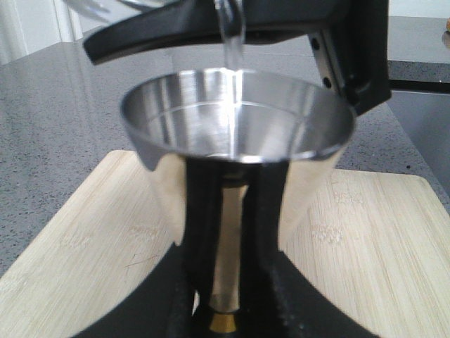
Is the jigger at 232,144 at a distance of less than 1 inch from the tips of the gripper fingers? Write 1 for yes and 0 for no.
0
